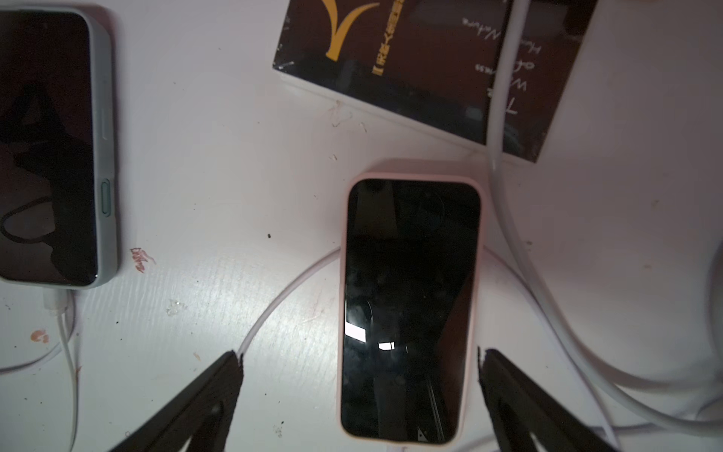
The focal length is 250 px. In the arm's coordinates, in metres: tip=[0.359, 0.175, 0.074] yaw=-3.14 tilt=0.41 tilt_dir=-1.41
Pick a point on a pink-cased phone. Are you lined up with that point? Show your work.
Pink-cased phone: pixel (410, 309)
Going straight down, the gripper lands at: (363, 312)
Gap right in the image: about 0.026 m
Gap up in the image: about 0.002 m
Image right, in the arm's axes = (cos(yaw), sin(yaw)) = (cos(-3.14), sin(-3.14)) = (-1.000, -0.002)
Image up, in the arm's axes = (-sin(yaw), cos(yaw)) = (0.002, -1.000)
Move = gap right * image right + gap up * image up = 0.026 * (-1.000, -0.002) + 0.002 * (0.002, -1.000) = (-0.026, -0.002) m
New position = tip + move = (0.359, 0.175) + (-0.026, -0.002) = (0.333, 0.173) m
Distance to move = sqrt((-0.026)^2 + (-0.002)^2) = 0.026 m
Lined up (within 0.02 m)? 0.026 >= 0.02, so no
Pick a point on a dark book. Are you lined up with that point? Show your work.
Dark book: pixel (410, 58)
Going straight down, the gripper lands at: (363, 312)
Gap right in the image: about 0.023 m
Gap up in the image: about 0.125 m
Image right, in the arm's axes = (cos(yaw), sin(yaw)) = (cos(-3.14), sin(-3.14)) = (-1.000, -0.002)
Image up, in the arm's axes = (-sin(yaw), cos(yaw)) = (0.002, -1.000)
Move = gap right * image right + gap up * image up = 0.023 * (-1.000, -0.002) + 0.125 * (0.002, -1.000) = (-0.023, -0.125) m
New position = tip + move = (0.359, 0.175) + (-0.023, -0.125) = (0.336, 0.050) m
Distance to move = sqrt((-0.023)^2 + (-0.125)^2) = 0.127 m
Lined up (within 0.02 m)? 0.127 >= 0.02, so no
